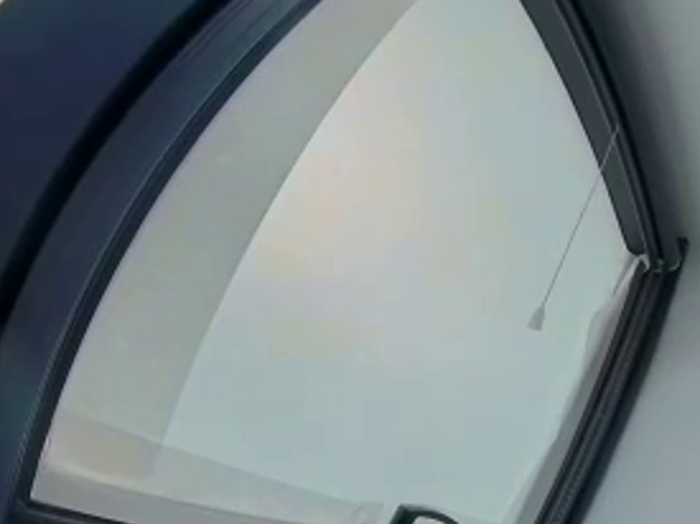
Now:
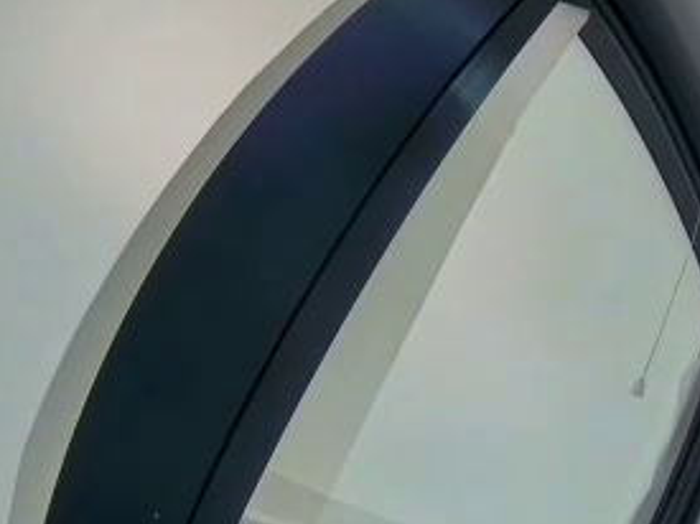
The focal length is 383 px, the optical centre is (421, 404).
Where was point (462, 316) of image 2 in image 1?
[318, 230]
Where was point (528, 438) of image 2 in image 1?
[410, 378]
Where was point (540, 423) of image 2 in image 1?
[425, 361]
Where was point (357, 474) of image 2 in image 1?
[194, 418]
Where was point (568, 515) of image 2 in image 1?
[466, 464]
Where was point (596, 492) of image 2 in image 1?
[497, 440]
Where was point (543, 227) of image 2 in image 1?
[425, 137]
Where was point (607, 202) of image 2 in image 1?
[506, 120]
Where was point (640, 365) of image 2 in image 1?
[543, 304]
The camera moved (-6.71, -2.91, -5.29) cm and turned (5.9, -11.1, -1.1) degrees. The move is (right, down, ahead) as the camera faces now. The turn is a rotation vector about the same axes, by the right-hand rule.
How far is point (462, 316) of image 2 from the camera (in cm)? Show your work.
In image 1: (318, 230)
Lens distortion: too large to triangulate
Estimated depth ≈ 39.9 cm
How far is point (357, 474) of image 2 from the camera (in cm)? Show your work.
In image 1: (194, 418)
Lens distortion: too large to triangulate
Estimated depth ≈ 37.6 cm
